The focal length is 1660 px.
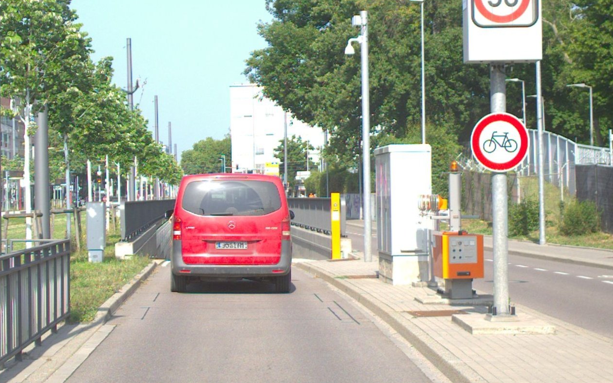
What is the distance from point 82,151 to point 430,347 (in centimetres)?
2654

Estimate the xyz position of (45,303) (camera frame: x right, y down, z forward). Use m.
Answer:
(-2.44, 1.04, 15.47)

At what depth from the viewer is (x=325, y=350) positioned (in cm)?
1609

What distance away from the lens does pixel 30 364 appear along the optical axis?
14198mm

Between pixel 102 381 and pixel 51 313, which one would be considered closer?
pixel 102 381

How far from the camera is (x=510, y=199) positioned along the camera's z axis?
65974 millimetres

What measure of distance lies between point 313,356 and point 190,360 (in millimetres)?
1211

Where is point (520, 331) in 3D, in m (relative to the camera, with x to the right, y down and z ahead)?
(2.07, 1.35, 16.16)

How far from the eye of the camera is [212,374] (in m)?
13.9

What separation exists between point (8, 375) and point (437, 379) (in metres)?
3.47

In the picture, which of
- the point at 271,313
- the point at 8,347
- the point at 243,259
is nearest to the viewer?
the point at 8,347

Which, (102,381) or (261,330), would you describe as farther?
(261,330)

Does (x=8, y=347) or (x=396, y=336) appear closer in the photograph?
(x=8, y=347)

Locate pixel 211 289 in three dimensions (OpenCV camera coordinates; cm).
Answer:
(-148, 153, 2598)

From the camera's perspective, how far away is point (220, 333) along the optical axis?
17.8m

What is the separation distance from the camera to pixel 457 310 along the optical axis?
19.7 m

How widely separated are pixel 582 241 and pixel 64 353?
34114 mm

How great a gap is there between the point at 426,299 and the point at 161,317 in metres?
3.73

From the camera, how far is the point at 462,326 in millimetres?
17325

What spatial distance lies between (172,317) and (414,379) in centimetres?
696

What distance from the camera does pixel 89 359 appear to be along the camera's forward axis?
14.9m

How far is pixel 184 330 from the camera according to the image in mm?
17990

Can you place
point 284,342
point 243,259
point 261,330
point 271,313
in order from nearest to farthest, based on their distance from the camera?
point 284,342 < point 261,330 < point 271,313 < point 243,259
